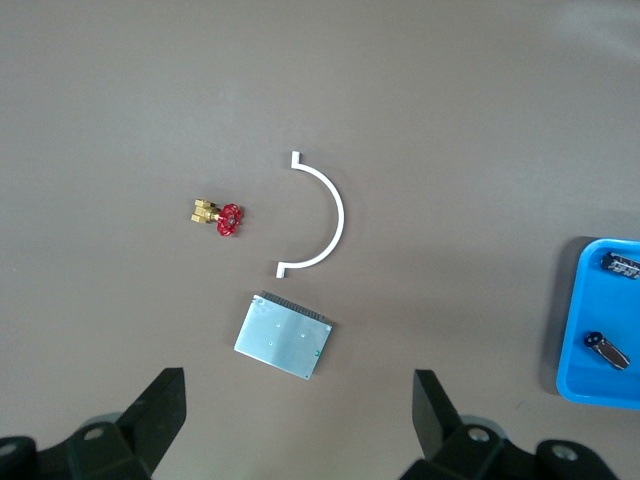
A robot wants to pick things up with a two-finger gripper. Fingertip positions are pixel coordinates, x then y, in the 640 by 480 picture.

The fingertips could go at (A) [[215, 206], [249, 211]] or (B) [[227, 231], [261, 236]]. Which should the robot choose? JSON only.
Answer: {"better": "A", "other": "finger_hits_object"}

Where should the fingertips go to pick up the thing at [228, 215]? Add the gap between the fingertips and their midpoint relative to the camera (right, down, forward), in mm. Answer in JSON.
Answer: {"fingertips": [[215, 217], [248, 221]], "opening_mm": 52, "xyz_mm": [-144, -39, 612]}

